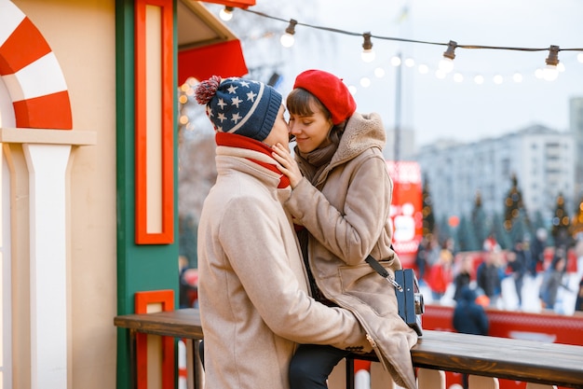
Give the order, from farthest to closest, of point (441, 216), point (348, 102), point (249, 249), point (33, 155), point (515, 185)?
point (441, 216), point (515, 185), point (33, 155), point (348, 102), point (249, 249)

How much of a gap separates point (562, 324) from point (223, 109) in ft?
19.7

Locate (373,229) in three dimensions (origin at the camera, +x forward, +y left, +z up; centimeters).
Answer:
(274, -31, -13)

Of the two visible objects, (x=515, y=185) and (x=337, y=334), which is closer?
(x=337, y=334)

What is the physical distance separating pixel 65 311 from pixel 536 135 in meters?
19.3

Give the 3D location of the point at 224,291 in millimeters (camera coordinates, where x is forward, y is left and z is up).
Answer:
(2572, 234, -340)

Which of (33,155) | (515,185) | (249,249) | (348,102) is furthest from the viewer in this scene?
(515,185)

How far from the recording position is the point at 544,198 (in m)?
20.8

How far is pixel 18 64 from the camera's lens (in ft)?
12.6

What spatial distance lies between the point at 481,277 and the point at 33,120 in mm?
9672

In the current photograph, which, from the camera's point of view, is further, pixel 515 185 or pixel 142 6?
pixel 515 185

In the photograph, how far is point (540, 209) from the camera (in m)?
20.3

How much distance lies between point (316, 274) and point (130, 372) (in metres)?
1.82

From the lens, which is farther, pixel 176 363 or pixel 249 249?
pixel 176 363

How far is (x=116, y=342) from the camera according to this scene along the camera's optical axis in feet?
13.9

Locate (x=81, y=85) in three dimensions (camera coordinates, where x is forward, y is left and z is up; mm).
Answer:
(4102, 1177, 611)

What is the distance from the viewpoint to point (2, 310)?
386 cm

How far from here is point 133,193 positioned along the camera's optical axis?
423cm

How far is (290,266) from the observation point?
8.67ft

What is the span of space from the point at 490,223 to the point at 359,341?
17.6m

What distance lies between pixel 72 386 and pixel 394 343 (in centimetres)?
210

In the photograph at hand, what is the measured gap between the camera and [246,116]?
8.64 ft

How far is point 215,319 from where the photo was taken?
2.63 meters
